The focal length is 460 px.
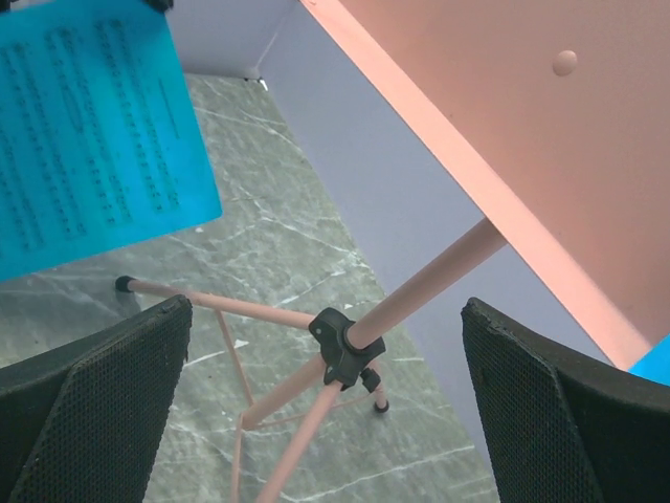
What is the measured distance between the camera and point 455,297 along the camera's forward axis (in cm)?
69.2

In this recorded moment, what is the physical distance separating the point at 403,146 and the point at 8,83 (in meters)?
0.516

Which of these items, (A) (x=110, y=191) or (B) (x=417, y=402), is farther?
(B) (x=417, y=402)

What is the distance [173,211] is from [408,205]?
0.423m

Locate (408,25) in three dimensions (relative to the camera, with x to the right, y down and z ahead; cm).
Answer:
(3.4, -10.5, 21.0)

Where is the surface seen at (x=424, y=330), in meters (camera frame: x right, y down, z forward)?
(0.146, 0.129, 0.738)

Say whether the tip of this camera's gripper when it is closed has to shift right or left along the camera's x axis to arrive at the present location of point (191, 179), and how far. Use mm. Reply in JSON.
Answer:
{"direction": "left", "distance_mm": 122}

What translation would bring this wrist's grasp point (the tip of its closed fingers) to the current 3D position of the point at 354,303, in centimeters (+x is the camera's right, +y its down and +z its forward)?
(3.5, 6.5, 58.1)

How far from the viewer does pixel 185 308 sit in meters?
0.147

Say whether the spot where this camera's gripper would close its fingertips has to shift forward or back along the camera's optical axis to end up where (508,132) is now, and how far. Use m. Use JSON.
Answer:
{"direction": "forward", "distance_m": 0.038}

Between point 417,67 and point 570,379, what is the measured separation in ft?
0.555

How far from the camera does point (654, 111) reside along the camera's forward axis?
0.507 feet

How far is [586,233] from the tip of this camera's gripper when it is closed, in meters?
0.107

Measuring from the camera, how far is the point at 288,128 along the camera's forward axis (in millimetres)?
892

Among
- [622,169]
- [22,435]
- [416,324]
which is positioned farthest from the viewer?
[416,324]

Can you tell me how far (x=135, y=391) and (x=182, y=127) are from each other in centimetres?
32.2

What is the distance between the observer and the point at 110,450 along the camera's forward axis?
101 millimetres

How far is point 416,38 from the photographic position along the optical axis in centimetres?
20.8

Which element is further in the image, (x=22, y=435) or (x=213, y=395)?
(x=213, y=395)

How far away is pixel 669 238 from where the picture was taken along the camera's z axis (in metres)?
0.157

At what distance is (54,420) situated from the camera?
0.082m

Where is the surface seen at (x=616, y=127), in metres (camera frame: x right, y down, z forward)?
(0.102, -0.045, 0.162)

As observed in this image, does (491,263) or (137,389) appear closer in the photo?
(137,389)

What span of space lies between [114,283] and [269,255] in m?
0.224

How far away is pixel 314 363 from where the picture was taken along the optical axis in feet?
1.242

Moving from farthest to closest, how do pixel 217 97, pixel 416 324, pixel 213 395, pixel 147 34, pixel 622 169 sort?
pixel 217 97
pixel 416 324
pixel 213 395
pixel 147 34
pixel 622 169

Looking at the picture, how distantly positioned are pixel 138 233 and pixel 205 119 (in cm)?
43.9
